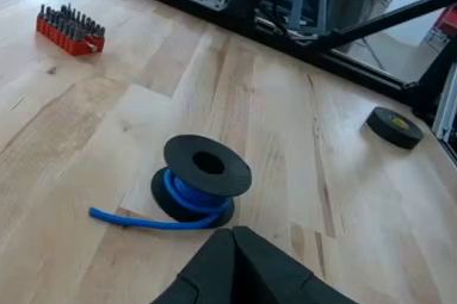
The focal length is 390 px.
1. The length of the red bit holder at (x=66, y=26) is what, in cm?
around 7.4 cm
